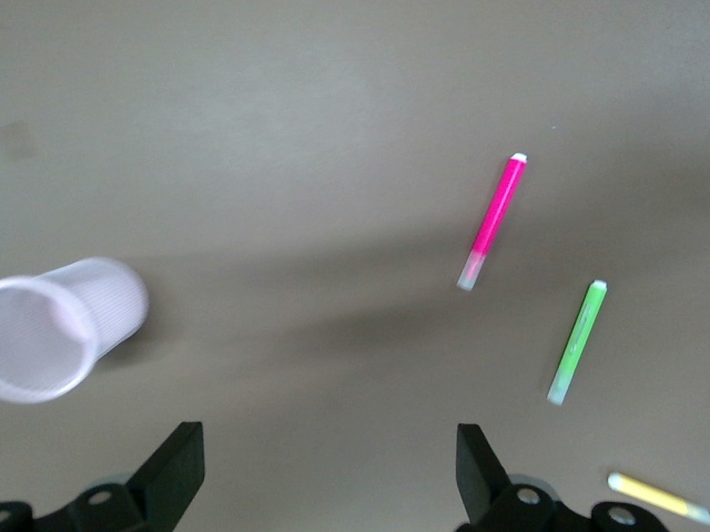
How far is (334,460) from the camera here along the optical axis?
0.446 meters

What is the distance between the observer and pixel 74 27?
0.346 m

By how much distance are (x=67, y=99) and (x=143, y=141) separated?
0.223ft

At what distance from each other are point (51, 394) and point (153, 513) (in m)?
0.259

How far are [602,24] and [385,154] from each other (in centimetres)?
22.2

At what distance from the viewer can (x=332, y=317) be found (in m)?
0.413

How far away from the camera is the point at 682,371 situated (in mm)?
455

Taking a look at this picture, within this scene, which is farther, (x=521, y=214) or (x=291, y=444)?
(x=291, y=444)

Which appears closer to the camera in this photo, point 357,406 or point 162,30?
point 162,30

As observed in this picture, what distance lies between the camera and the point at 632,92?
1.279 ft

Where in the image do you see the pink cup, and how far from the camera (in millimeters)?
(62, 330), 384 millimeters

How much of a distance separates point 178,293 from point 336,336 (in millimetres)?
153

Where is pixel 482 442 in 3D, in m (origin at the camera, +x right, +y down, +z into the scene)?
(0.038, 0.054, 0.133)

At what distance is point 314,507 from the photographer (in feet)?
1.494

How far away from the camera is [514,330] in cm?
43.0

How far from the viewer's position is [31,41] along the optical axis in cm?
34.6

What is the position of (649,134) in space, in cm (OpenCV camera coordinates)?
(27.3, -12.8, 39.9)

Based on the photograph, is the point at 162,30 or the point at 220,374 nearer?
the point at 162,30
